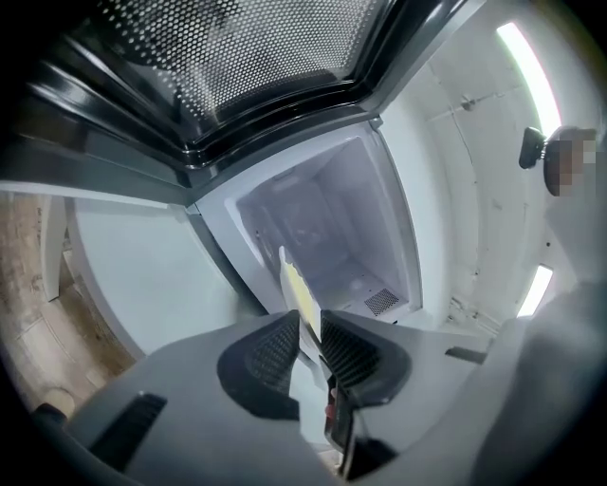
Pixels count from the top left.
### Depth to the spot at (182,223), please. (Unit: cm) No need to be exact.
13

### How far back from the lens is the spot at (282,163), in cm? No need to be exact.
14

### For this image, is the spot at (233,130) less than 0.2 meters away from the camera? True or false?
true

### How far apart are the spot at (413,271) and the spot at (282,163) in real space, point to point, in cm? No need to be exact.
25

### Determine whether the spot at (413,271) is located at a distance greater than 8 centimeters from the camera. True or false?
true

